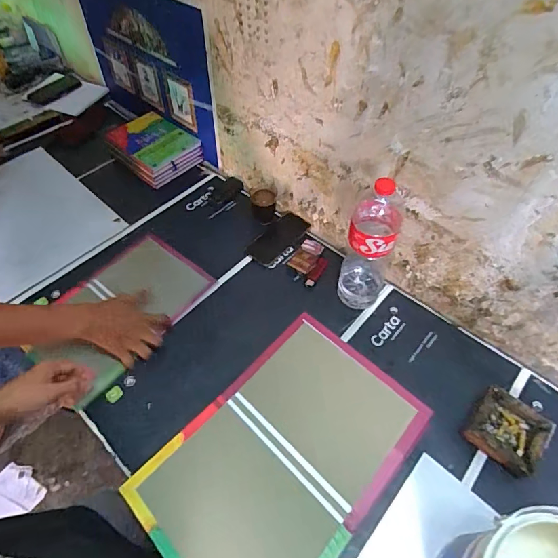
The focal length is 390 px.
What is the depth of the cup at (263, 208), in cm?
96.9
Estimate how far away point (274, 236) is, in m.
0.956
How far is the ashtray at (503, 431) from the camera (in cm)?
64.5
